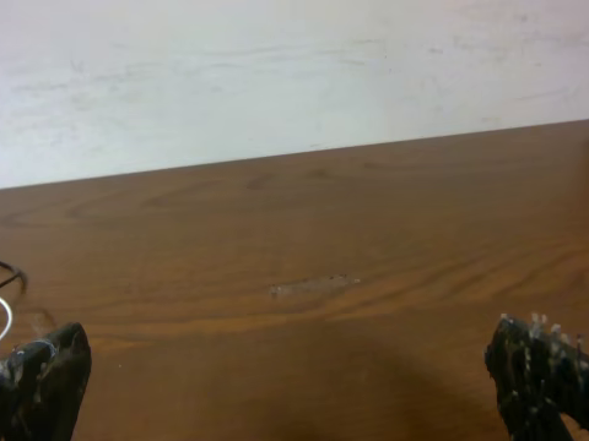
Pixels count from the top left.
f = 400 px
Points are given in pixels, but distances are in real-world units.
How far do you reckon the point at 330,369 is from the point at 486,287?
16.0cm
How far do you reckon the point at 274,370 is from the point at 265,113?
39.7cm
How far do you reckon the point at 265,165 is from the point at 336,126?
12.5cm
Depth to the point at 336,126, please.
60.9cm
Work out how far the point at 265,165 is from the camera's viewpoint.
59.5cm
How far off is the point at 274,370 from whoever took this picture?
29.0cm
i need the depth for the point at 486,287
34.7cm
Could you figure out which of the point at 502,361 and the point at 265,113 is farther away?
the point at 265,113
